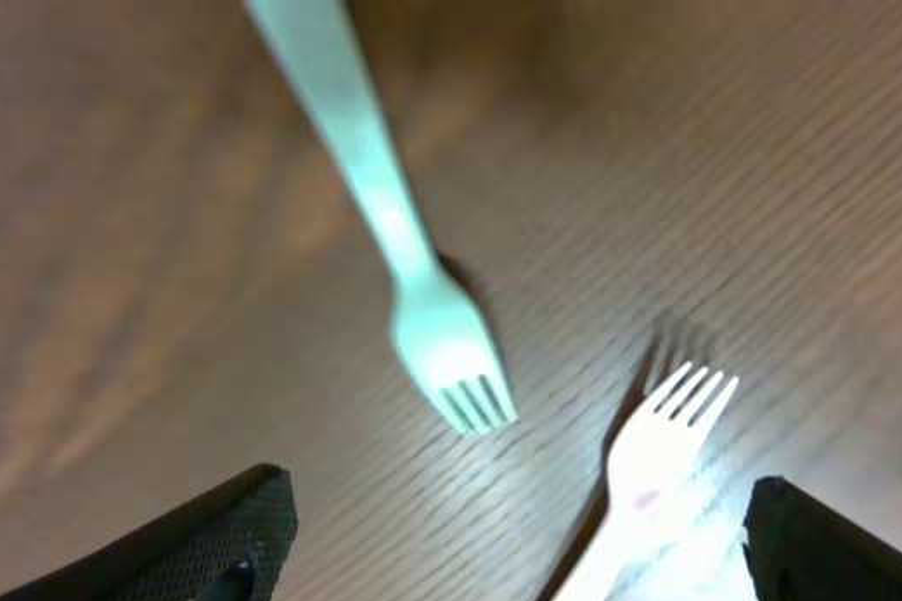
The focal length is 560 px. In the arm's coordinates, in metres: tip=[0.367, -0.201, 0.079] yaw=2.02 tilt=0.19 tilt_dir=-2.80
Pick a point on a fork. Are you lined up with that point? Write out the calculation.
Fork: pixel (442, 338)
Where the gripper would land: (511, 354)
Offset right in the image ≈ -0.022 m
Offset up in the image ≈ 0.007 m
Image right, in the arm's axes = (cos(yaw), sin(yaw)) = (cos(2.02), sin(2.02)) = (-0.434, 0.901)
Image up, in the arm's axes = (-sin(yaw), cos(yaw)) = (-0.901, -0.434)
Move = offset right × image right + offset up × image up = -0.022 × (-0.434, 0.901) + 0.007 × (-0.901, -0.434) = (0.003, -0.023) m
New position = tip + move = (0.367, -0.201) + (0.003, -0.023) = (0.370, -0.224) m
Distance to move = √(0.003² + (-0.023)²) = 0.023 m
Lined up (within 0.02 m)? 0.023 ≥ 0.02, so no
